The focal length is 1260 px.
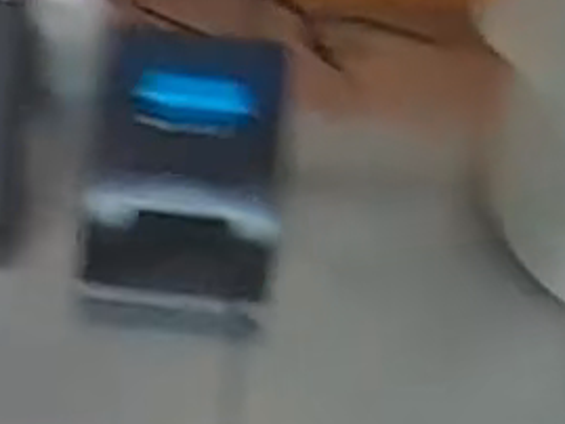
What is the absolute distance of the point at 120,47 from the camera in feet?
2.359

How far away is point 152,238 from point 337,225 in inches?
8.31

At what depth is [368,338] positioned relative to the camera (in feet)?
2.889

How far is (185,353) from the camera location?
0.709 meters

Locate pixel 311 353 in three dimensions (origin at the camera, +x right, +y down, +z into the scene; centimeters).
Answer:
(2.0, 10.0, 89.4)

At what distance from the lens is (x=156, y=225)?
69.2cm

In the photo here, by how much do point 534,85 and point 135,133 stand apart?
22.2 centimetres

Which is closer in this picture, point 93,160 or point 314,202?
point 93,160

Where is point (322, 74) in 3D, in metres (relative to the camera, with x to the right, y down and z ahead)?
(0.027, -0.094, 0.862)

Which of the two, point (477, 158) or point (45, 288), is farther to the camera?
point (477, 158)

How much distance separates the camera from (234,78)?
0.714 meters

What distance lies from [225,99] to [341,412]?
28.0 centimetres

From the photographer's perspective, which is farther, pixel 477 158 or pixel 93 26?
pixel 477 158

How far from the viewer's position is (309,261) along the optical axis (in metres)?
0.883

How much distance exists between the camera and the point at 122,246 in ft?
2.278

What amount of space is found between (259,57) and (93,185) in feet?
0.394

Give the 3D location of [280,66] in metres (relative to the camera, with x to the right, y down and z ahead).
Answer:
(-0.001, -0.083, 0.715)

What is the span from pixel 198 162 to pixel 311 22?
0.182 meters

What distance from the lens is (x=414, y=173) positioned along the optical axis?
0.851 metres

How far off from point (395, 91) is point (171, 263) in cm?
23.2

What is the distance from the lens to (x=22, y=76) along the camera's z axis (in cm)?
72.3
